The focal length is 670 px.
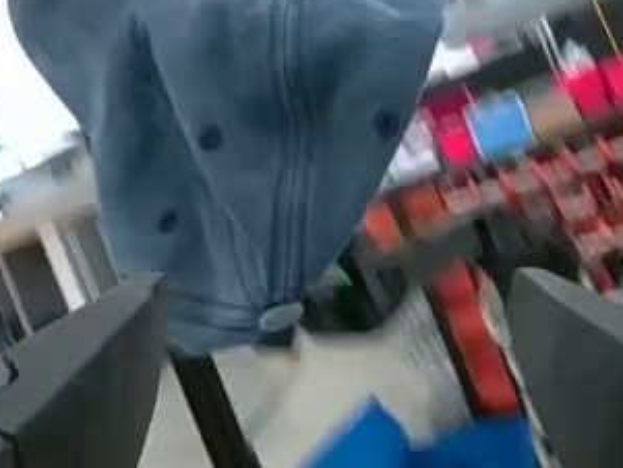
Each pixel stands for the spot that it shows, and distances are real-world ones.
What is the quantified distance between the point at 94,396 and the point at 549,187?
7.871 ft

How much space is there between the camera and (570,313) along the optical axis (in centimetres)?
9.0

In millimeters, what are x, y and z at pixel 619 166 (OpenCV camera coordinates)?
(1010, -225, 2243)

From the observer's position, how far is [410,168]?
9.395 ft

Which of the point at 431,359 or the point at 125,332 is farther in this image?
the point at 431,359

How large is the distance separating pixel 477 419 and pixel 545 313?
9.686ft

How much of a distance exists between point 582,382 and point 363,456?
2577mm

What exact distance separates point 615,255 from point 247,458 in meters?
1.901

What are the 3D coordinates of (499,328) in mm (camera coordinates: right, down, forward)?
(711, 353, 2622)

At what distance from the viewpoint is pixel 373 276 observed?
19.32 inches

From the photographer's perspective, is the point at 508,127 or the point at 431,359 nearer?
the point at 508,127

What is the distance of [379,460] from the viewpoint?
255.1 cm

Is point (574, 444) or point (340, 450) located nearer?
point (574, 444)

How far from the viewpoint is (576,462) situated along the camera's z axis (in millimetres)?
91

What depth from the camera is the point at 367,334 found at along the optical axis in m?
0.488

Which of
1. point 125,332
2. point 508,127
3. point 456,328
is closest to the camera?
point 125,332

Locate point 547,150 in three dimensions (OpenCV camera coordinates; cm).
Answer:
(79.7, -28.9, 230.2)

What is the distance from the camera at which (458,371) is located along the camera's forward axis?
9.473 ft

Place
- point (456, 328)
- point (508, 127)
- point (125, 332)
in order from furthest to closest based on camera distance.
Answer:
point (456, 328) → point (508, 127) → point (125, 332)

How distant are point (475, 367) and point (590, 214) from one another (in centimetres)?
85.8

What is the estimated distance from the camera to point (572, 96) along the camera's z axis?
2.264 meters

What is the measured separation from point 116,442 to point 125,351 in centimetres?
1.1

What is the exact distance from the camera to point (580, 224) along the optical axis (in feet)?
7.567
